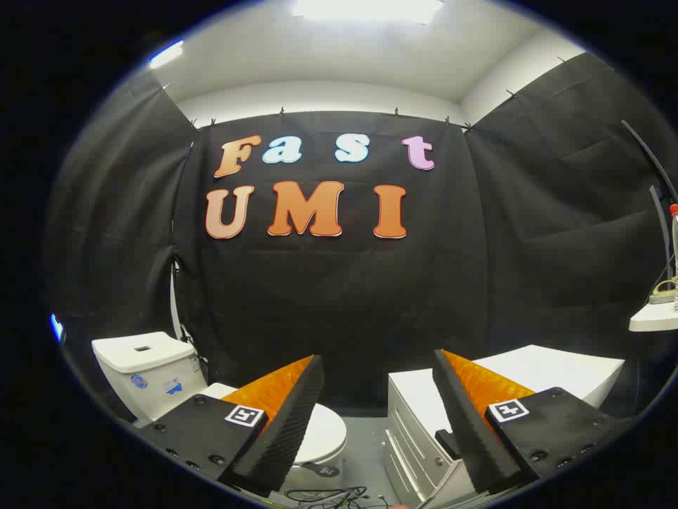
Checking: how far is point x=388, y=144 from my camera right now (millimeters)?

Around 1310 millimeters.

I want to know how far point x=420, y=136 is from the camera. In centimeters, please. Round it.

I'd estimate 132 centimeters.

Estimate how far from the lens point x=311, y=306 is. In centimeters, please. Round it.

120 centimeters or so.

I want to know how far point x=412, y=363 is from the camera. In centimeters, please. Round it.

113 centimeters.

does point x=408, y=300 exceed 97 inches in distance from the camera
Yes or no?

no

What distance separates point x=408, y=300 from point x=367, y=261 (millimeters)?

326 millimeters or so.

